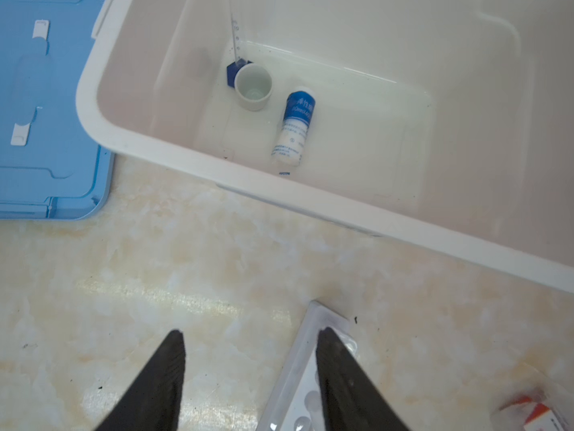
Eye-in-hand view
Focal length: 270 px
1. Along the approach direction, how far must the gripper still advance to reach the white bin seen at [98, 115] (mm)? Roughly is fine.
100 mm
2. What is the two-direction offset between the gripper axis and the white bin seen at [98, 115] (mm)? Roughly is fine.
left 86 mm and up 53 mm
3. What depth does the camera see the blue-labelled white bottle seen at [295, 127] at (mm)? Roughly is fine.
303 mm
4. distance left right from fingers to the small white dish seen at [253, 85] (mm)? Roughly is fine.
right 10 mm
5. How far is the small white dish seen at [253, 85] from me, looking through this camera (mm)? Roughly is fine.
326 mm
6. Left or right: where is the blue-labelled white bottle seen at [295, 127] relative to the jaws?
right
7. My hand camera: how far up or down to the small white dish seen at [253, 85] from my aim (mm)? Roughly is fine.
up 45 mm
8. How far above or below the gripper's pointing line is the blue-labelled white bottle seen at [295, 127] in the wrist camera image (mm)? Roughly is fine.
up 9 mm
